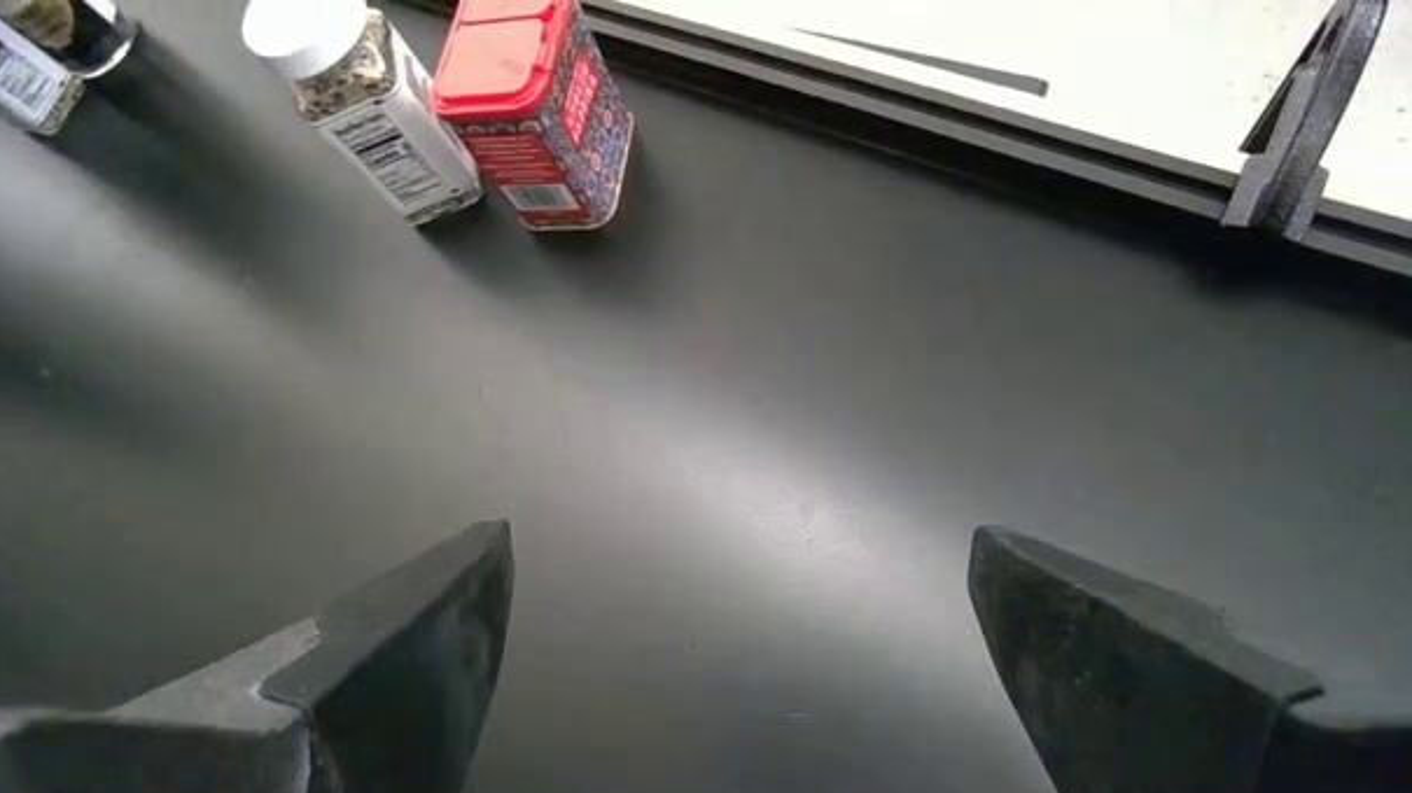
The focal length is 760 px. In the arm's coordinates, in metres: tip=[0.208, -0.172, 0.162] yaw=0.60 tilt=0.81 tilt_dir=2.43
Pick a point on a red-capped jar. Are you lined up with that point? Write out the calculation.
Red-capped jar: at (523, 106)
Where the gripper would land if it went straight down: (835, 671)
Offset right in the picture ≈ -0.090 m
Offset up in the picture ≈ 0.191 m
Picture right, in the arm's axes = (cos(yaw), sin(yaw)) = (cos(0.60), sin(0.60)) = (0.825, 0.565)
Picture up, in the arm's axes = (-sin(yaw), cos(yaw)) = (-0.565, 0.825)
Move = offset right * picture right + offset up * picture up = -0.090 * (0.825, 0.565) + 0.191 * (-0.565, 0.825) = (-0.182, 0.107) m
Target = tip + move = (0.208, -0.172) + (-0.182, 0.107) = (0.026, -0.065) m
Distance to move = sqrt((-0.182)^2 + 0.107^2) = 0.211 m
Lined up (within 0.02 m)? 0.211 >= 0.02, so no
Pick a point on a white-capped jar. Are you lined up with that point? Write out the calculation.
White-capped jar: at (351, 85)
Where the gripper would land if it went straight down: (835, 671)
Offset right in the picture ≈ -0.164 m
Offset up in the picture ≈ 0.217 m
Picture right, in the arm's axes = (cos(yaw), sin(yaw)) = (cos(0.60), sin(0.60)) = (0.825, 0.565)
Picture up, in the arm's axes = (-sin(yaw), cos(yaw)) = (-0.565, 0.825)
Move = offset right * picture right + offset up * picture up = -0.164 * (0.825, 0.565) + 0.217 * (-0.565, 0.825) = (-0.258, 0.086) m
Target = tip + move = (0.208, -0.172) + (-0.258, 0.086) = (-0.050, -0.086) m
Distance to move = sqrt((-0.258)^2 + 0.086^2) = 0.272 m
Lined up (within 0.02 m)? 0.272 >= 0.02, so no
